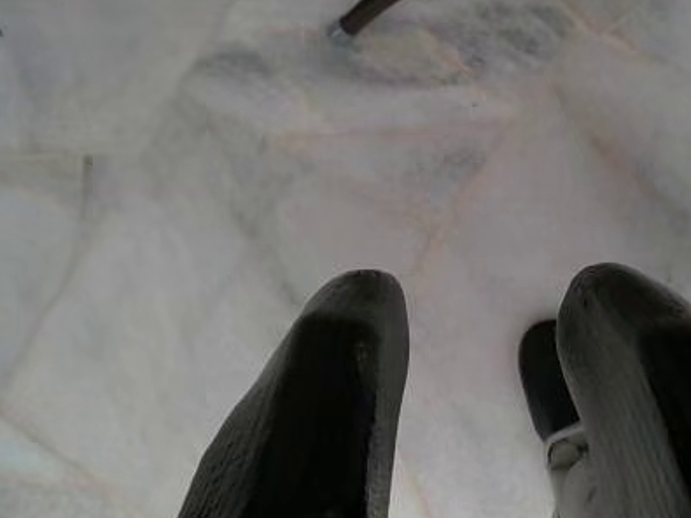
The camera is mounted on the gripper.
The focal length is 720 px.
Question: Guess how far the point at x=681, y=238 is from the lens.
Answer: The camera is 62.9 centimetres from the point at x=681, y=238.

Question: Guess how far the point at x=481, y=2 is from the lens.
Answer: The camera is 69.8 centimetres from the point at x=481, y=2.

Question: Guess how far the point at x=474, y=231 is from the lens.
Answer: The camera is 68.1 centimetres from the point at x=474, y=231.

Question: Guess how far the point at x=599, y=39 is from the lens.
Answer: The camera is 66.4 centimetres from the point at x=599, y=39.

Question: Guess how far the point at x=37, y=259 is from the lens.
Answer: The camera is 80.6 centimetres from the point at x=37, y=259.

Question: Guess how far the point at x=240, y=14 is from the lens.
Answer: The camera is 77.8 centimetres from the point at x=240, y=14.

